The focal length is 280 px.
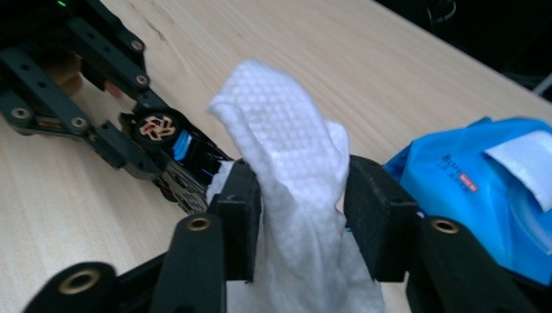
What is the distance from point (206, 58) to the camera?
0.298 meters

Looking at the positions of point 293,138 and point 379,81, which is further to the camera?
point 379,81

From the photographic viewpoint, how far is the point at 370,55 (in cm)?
34.7

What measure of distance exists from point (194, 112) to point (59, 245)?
13.5cm

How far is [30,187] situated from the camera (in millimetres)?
186

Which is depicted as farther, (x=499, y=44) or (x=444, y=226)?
(x=499, y=44)

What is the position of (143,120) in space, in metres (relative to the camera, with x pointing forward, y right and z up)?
(0.152, -0.071, 0.020)

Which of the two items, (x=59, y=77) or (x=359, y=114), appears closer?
(x=59, y=77)

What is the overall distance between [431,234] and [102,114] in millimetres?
251

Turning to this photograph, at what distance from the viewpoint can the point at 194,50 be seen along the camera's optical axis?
0.996 feet

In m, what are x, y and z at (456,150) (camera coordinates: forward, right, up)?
(0.173, 0.112, 0.004)

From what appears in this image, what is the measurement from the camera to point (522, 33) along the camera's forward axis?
1.228 metres

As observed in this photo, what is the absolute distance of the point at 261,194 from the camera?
0.091 meters

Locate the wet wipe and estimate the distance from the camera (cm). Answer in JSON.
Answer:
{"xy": [294, 196], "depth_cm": 9.4}

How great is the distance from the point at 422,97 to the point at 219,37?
238 millimetres

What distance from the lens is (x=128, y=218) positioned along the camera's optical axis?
0.182 meters

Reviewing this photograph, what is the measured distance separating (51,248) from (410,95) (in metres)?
0.336

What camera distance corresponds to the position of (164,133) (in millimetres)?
146
